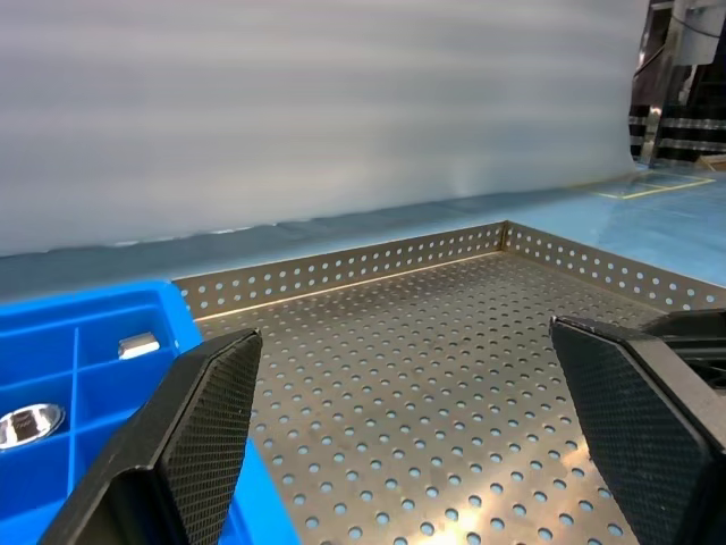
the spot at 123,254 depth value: 51.1cm
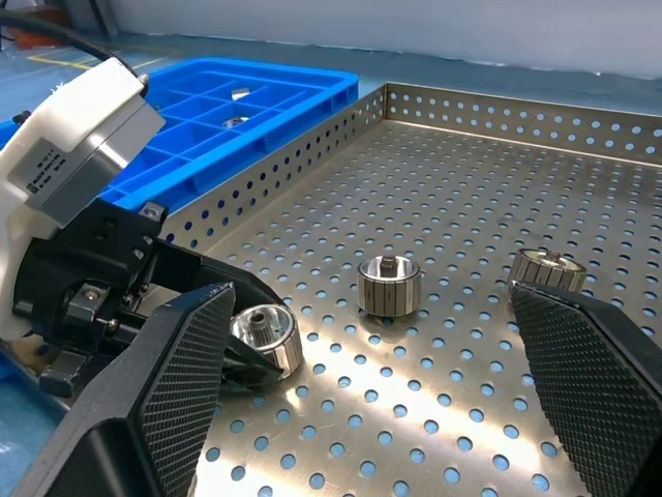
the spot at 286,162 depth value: 35.9cm
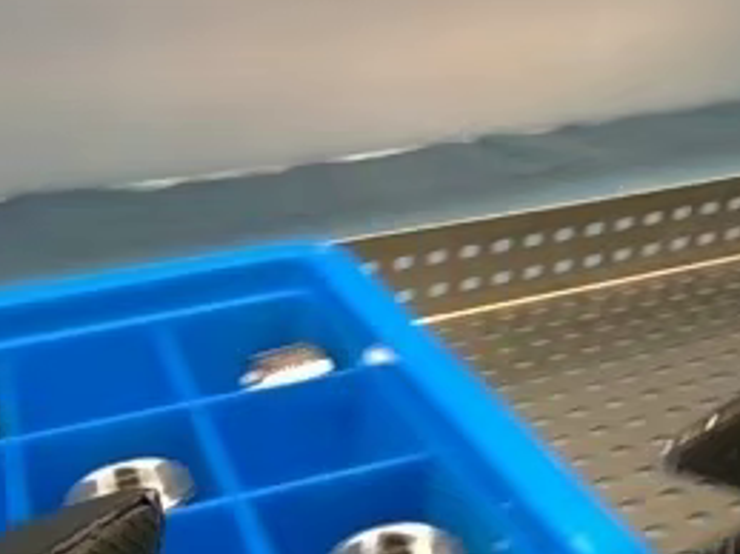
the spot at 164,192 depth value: 61.2cm
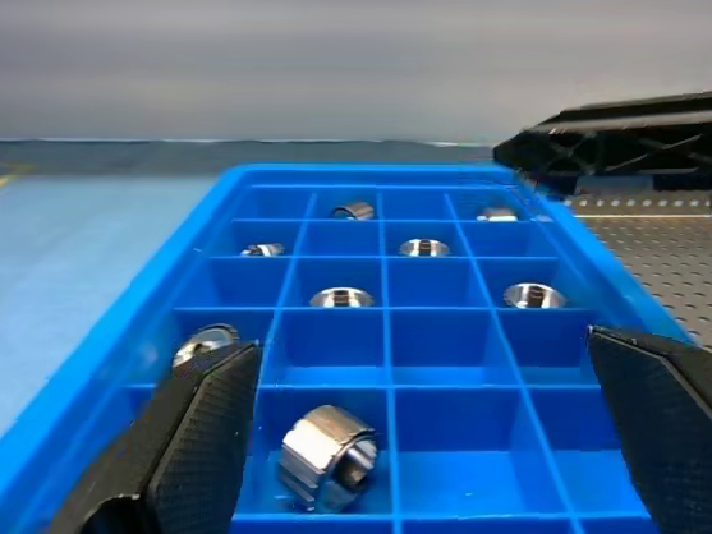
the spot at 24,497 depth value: 13.7cm
